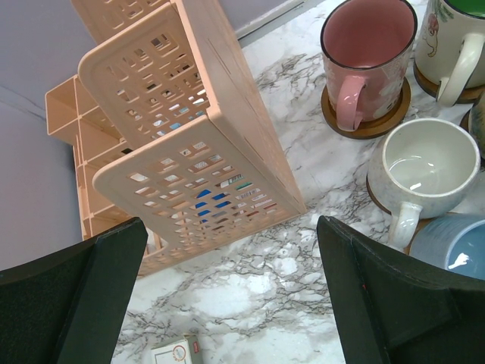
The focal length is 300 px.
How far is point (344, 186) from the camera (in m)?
0.376
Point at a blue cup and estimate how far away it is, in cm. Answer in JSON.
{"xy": [450, 243], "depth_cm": 24.2}
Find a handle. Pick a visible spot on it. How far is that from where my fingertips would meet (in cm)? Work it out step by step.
Where the fingertips would meet: at (230, 223), depth ~ 14.9 cm
Handle: at (349, 117), depth ~ 28.5 cm
Ahead = object depth - fingertip depth = 28.5 - 14.9 = 13.6 cm
Right of the fingertips ~ 10.8 cm
Down from the fingertips ~ -8.4 cm
Total distance = sqrt(ahead**2 + right**2 + down**2) = sqrt(13.6**2 + 10.8**2 + (-8.4)**2) = 19.3 cm
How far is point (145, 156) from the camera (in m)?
0.151
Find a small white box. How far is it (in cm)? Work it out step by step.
Pixel: (183, 350)
Edges: (152, 349), (200, 349)
Size in pixels = 200 - 152 = 48 px
Physical size ~ 5.9 cm
Depth = focal length * physical size / size in pixels = 300 * 5.9 / 48 = 36.9 cm
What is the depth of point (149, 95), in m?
0.224
